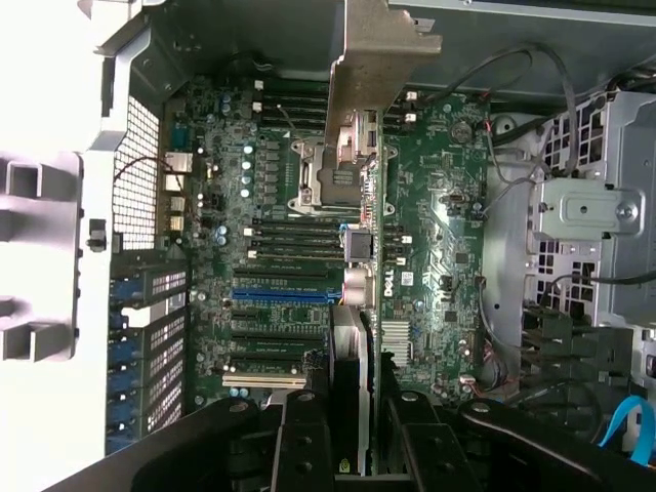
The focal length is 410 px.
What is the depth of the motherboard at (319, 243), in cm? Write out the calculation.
Physical size ≈ 29.4 cm
Endpoints: (178, 243), (482, 243)
Size in pixels = 482 − 178 = 304 px
Depth = focal length × physical size ÷ size in pixels = 410 × 29.4 ÷ 304 = 39.7 cm
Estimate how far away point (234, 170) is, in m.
0.385
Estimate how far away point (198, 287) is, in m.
0.387
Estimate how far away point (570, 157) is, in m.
0.326
